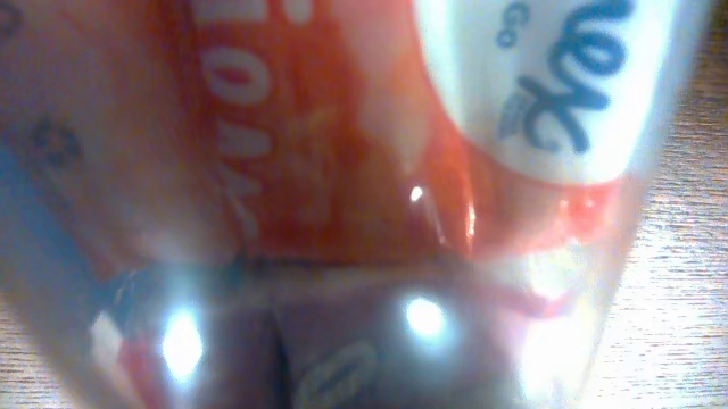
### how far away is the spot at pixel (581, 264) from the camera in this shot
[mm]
110 mm

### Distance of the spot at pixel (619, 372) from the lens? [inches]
5.1 in

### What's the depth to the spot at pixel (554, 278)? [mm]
111 mm

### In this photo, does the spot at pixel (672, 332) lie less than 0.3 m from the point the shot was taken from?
yes

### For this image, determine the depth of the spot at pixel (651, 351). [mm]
125 mm

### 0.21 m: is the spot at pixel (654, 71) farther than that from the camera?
no

